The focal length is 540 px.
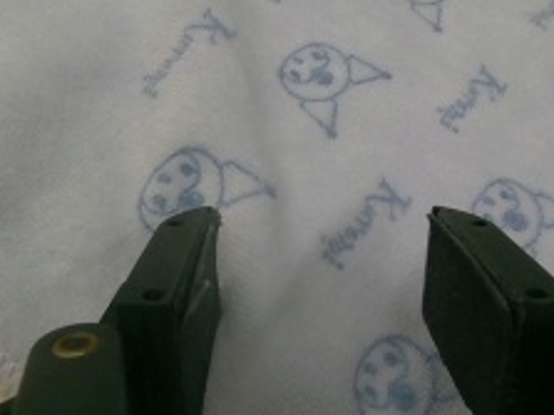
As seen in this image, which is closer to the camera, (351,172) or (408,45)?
(351,172)

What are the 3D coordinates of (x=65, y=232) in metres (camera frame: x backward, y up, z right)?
(-0.097, -0.005, -0.038)

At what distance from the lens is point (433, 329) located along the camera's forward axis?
0.092 meters

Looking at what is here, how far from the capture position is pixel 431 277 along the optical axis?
93 millimetres

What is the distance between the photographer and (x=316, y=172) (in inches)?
4.52

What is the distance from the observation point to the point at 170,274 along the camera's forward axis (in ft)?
0.248

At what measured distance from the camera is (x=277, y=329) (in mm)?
95

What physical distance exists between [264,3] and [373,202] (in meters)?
0.069

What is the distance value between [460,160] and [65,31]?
10.2 centimetres

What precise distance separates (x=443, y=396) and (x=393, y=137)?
60mm

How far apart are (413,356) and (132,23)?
0.105 metres

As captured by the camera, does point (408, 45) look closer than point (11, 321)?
No

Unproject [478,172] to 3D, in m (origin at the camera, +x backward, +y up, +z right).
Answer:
(-0.129, 0.008, 0.048)

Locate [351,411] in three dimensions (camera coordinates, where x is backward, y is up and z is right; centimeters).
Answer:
(-9.1, -3.5, 1.3)

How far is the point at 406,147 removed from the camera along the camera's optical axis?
0.127 m

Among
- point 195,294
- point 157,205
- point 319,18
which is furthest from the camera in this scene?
point 319,18

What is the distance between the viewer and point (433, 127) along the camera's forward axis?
134mm

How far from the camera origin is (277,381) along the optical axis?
91mm

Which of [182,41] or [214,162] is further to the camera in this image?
[182,41]

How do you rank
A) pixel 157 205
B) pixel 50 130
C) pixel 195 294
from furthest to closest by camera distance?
pixel 50 130 > pixel 157 205 > pixel 195 294

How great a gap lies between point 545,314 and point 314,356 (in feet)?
0.129

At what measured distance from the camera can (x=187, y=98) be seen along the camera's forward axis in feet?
0.380

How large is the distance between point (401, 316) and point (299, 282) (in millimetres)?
20
